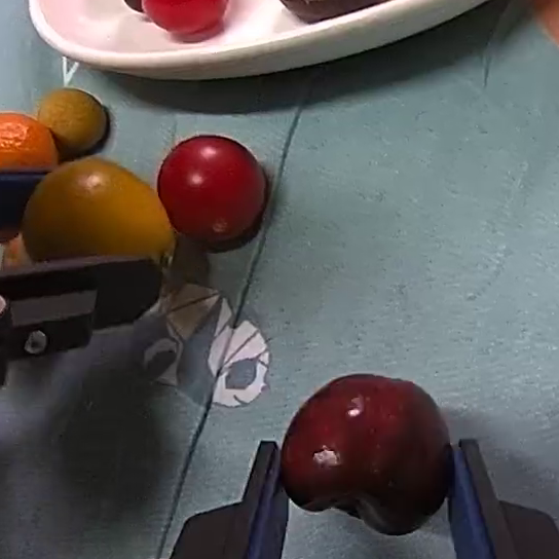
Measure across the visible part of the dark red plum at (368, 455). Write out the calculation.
Actual size ≈ 2.7 cm
Opposite edges: (350, 514), (393, 378)
Size in the image = √((393 - 350)² + (514 - 378)²) = 143 px
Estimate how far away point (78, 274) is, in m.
0.124
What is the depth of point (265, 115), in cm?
19.7
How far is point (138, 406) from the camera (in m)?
0.169
